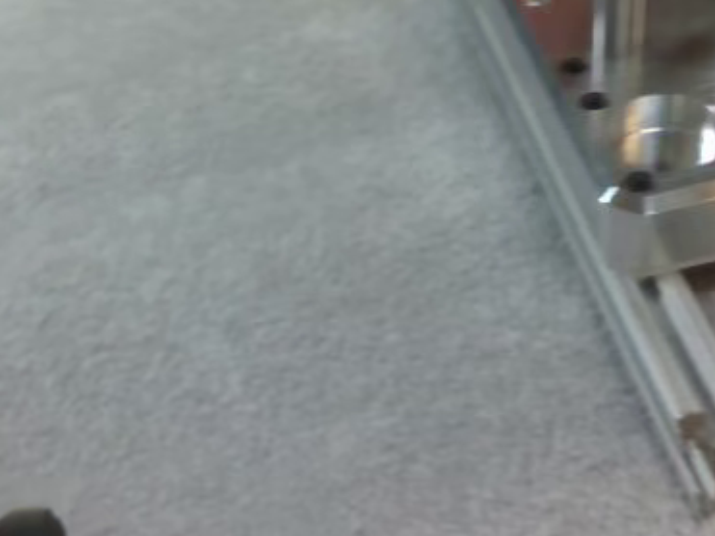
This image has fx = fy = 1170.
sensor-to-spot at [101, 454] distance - 0.405 m
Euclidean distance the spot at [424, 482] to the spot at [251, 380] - 0.078 m
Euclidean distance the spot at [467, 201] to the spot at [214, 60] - 0.163 m
